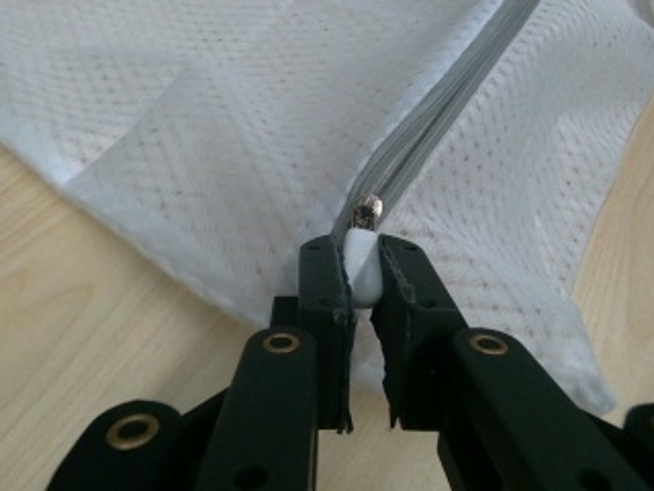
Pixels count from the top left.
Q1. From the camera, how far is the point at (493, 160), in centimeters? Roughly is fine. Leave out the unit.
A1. 17

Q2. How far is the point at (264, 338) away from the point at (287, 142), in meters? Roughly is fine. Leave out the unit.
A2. 0.12

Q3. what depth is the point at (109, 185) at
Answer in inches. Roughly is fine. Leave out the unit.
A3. 6

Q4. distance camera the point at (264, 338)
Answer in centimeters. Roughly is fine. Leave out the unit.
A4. 7

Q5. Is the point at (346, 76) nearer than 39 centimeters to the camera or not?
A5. yes

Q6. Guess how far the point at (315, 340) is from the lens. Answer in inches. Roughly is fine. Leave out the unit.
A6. 3

